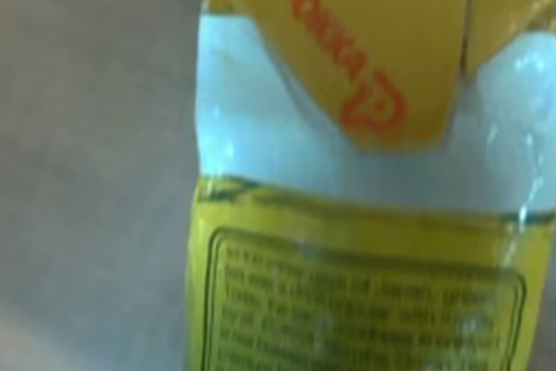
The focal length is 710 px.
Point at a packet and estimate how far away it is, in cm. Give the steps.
Location: (393, 44)
Opposite edges: (191, 243), (548, 260)
Apparent size = √((548 - 191)² + (260 - 243)²) = 357 px
True size ≈ 3.9 cm
Distance = focal length × true size / apparent size = 710 × 3.9 / 357 = 7.8 cm
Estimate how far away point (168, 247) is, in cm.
12.5
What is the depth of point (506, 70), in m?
0.071
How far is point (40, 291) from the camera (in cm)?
12.8
